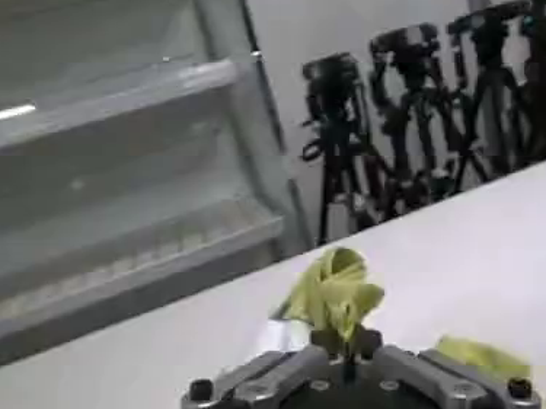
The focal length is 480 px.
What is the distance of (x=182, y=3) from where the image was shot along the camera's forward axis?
136.8 centimetres

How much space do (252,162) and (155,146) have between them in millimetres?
276

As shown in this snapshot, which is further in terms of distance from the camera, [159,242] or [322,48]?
[322,48]

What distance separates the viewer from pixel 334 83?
3.956ft

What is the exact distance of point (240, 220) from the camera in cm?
121.8

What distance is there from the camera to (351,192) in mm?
1253

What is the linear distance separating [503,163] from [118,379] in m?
1.37

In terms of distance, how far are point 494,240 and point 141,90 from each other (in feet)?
2.56

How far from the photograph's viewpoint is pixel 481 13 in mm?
1344

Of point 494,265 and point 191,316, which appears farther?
point 191,316

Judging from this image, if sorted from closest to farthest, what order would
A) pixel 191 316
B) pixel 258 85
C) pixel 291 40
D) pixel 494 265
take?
pixel 494 265
pixel 191 316
pixel 258 85
pixel 291 40

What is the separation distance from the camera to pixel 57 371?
0.55 metres

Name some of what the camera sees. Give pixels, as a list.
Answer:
- small tuft [339,288]

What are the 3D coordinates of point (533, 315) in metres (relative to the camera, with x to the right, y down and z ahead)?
(0.218, 0.092, 0.379)

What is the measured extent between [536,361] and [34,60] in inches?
53.37

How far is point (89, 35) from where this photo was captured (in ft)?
4.37

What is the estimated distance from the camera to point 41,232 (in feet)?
4.42

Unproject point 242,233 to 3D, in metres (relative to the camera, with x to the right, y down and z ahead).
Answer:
(-0.066, 0.067, 1.094)
